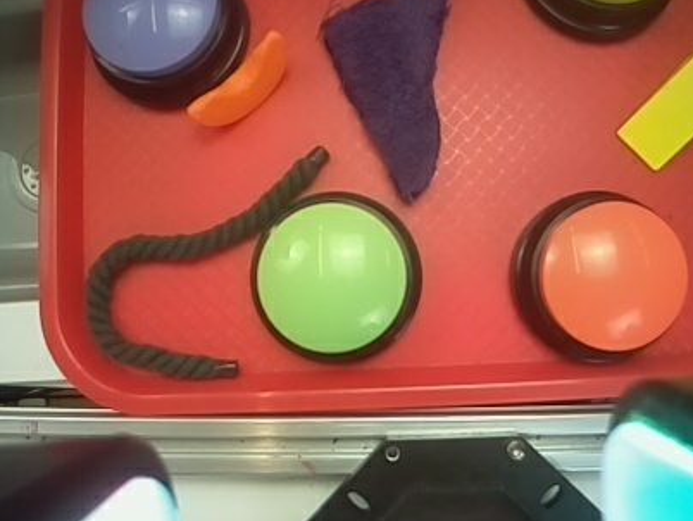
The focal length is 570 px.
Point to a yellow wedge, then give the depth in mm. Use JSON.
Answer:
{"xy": [683, 106], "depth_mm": 284}

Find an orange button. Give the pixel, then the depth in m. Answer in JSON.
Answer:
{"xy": [614, 276], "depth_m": 0.254}

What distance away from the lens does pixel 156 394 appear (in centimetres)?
28.6

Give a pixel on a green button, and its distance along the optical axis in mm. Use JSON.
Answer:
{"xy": [335, 273], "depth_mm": 259}

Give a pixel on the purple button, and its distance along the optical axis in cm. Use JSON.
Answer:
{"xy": [154, 11], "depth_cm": 27.8}

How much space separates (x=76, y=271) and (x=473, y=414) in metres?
0.216

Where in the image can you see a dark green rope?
(161, 245)

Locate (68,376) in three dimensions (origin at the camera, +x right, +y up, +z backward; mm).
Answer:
(-139, -58, -288)

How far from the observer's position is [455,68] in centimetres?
30.1

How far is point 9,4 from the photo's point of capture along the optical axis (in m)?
0.324

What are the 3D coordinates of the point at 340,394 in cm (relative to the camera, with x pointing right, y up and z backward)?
(-0.3, -6.6, -28.1)

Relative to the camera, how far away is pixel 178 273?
30.1 centimetres

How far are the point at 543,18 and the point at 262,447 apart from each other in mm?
271

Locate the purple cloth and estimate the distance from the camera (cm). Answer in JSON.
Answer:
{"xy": [397, 69], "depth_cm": 30.0}

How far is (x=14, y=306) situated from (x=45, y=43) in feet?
0.458

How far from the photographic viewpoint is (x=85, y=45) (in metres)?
0.314

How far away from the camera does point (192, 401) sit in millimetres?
284

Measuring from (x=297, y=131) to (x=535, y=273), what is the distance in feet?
0.468

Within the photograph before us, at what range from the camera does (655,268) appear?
0.834 ft

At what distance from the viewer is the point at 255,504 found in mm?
287
